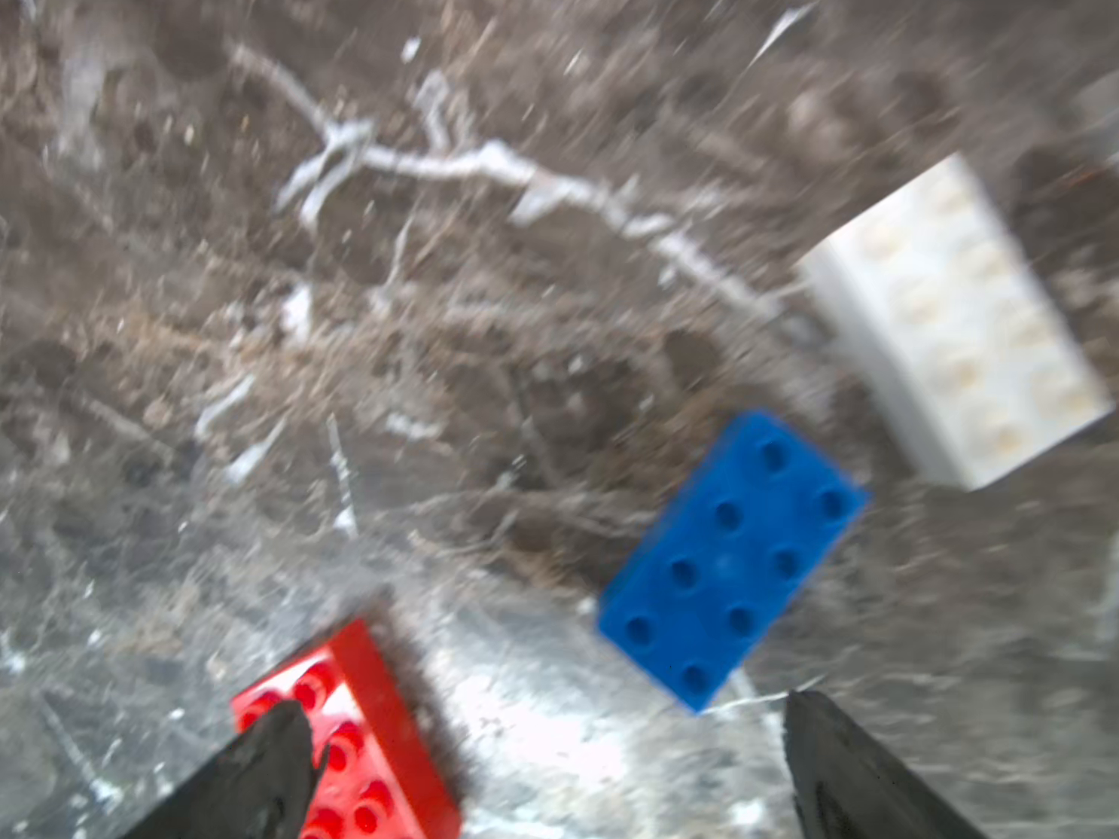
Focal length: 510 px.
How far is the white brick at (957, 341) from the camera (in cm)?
10.7
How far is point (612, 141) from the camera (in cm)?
14.0
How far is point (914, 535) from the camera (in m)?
0.13
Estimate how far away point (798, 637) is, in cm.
13.8
